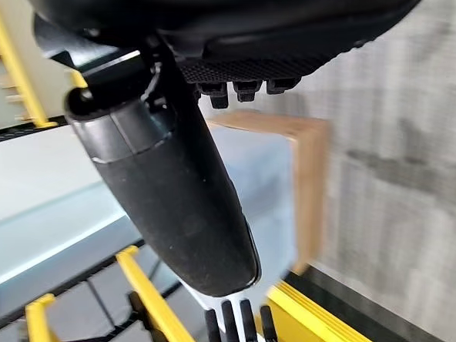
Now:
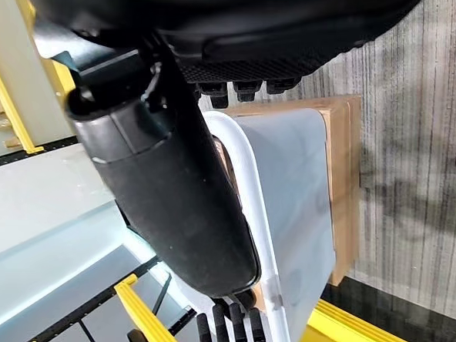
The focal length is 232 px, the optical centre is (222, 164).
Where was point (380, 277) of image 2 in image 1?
[338, 270]
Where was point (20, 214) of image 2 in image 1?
[33, 182]
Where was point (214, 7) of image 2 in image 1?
on the gripper
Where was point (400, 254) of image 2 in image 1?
[354, 256]
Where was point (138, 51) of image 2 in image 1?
on the gripper
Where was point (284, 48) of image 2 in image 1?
on the gripper
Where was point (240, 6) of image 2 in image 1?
on the gripper
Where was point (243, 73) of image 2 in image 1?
on the gripper
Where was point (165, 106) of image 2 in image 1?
on the gripper
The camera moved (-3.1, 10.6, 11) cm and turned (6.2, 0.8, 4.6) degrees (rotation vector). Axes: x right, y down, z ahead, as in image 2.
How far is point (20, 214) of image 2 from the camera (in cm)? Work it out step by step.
In image 1: (33, 182)
Lens distortion: small
With the camera's turn undone = (33, 182) rotated by (-6.2, -0.8, -4.6) degrees = (27, 224)
Shift in y = 224 - 214 = 10 px
Pixels from centre = 224 - 164 = 60 px
Depth = (focal length * move down - pixels from centre * move ahead) / shift = (232 * 10.6 - 60 * 11) / 10 = (2459.2 - 660) / 10 = 1799.2 / 10 = 179.9 cm
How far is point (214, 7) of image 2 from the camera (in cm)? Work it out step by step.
In image 1: it moves with the camera, so can't triangulate
Depth ~ 4.6 cm
